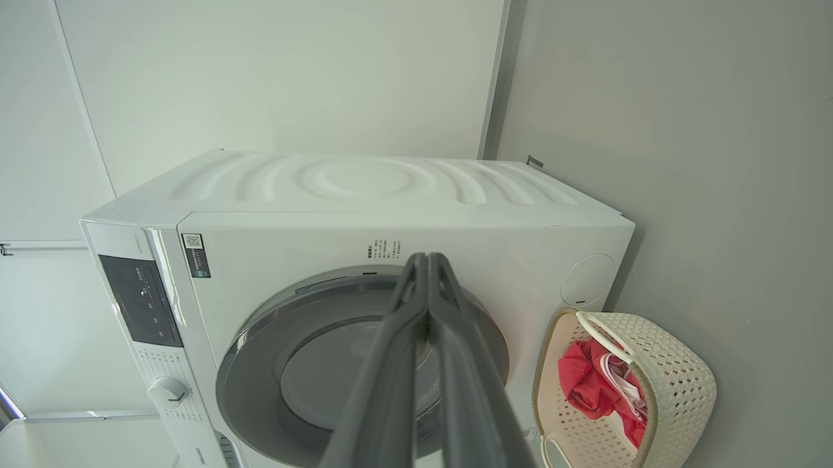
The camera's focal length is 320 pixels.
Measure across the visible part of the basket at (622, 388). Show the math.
True size ~ 27.6 cm
Edge pixels: (533, 388), (716, 388)
Apparent size = 716 - 533 = 183 px
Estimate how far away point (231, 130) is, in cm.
93.7
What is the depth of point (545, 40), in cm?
85.6
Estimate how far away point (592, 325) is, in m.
0.486
